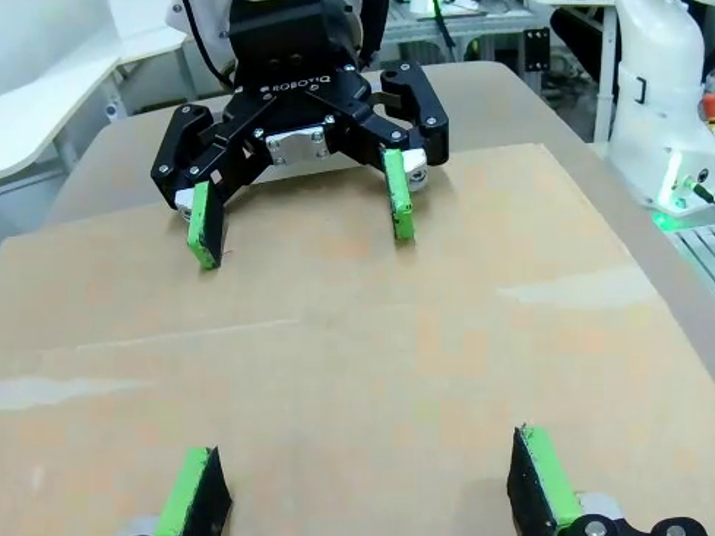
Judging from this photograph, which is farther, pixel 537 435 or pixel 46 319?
pixel 46 319

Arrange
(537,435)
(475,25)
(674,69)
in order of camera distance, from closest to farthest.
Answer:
(537,435) → (674,69) → (475,25)

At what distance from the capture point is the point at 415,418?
0.519 feet

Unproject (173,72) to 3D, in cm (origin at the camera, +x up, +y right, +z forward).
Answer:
(91.7, -83.9, 224.6)

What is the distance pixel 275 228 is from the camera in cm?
26.0

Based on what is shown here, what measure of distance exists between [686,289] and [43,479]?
0.405 m

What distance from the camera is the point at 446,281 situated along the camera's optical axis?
8.23 inches

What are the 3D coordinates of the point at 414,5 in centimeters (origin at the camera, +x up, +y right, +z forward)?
(77.0, 17.5, 142.2)

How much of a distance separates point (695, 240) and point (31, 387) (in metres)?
0.665

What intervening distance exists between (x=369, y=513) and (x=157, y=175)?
196 mm

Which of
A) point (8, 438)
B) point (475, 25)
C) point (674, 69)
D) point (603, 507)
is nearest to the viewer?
point (603, 507)

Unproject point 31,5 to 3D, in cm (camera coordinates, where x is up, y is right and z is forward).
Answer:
(114.3, -135.7, 175.7)

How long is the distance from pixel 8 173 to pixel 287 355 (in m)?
0.734

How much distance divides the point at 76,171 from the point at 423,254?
0.554m

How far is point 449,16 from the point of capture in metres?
1.387

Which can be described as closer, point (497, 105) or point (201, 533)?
point (201, 533)

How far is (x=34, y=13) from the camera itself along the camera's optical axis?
1781mm

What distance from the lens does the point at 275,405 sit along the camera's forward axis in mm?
168

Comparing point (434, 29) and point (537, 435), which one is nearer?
point (537, 435)

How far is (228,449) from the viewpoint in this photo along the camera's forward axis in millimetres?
156

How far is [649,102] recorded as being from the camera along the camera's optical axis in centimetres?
55.9

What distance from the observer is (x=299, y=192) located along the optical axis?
0.290 m
